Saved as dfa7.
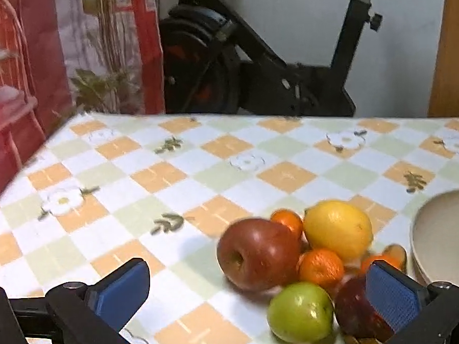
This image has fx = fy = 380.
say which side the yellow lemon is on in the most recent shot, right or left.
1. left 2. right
2.

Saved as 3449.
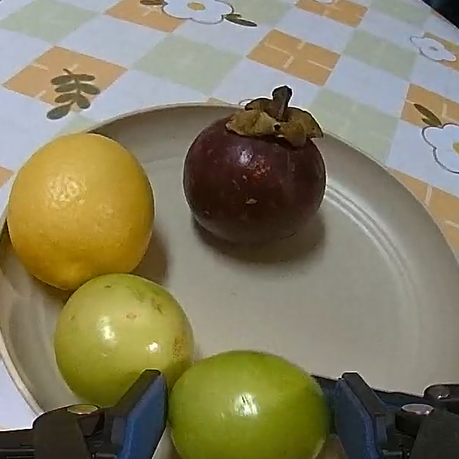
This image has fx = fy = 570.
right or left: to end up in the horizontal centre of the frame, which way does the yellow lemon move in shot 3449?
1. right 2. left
1.

